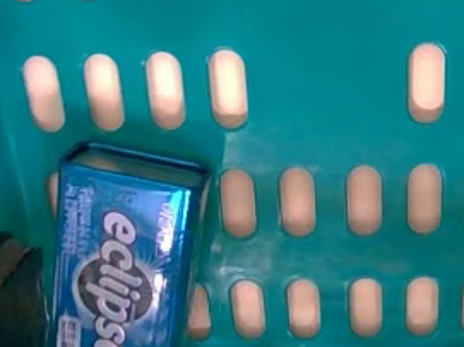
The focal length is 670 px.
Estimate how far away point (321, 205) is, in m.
0.204
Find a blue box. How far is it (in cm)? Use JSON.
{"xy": [130, 211], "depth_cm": 18.5}
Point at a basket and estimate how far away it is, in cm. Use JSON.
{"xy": [446, 28], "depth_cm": 18.3}
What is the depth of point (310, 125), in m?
0.194
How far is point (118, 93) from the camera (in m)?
0.191
